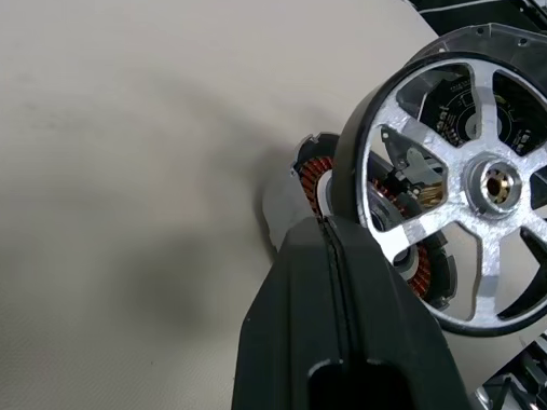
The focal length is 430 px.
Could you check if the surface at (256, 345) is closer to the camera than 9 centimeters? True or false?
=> true
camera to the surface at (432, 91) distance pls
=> about 13.7 centimeters
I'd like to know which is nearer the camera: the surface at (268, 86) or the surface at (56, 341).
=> the surface at (56, 341)
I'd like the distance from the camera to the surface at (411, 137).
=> about 11.3 centimeters
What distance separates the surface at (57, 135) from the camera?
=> about 15.2 centimeters
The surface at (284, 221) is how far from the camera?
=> about 17.4 centimeters
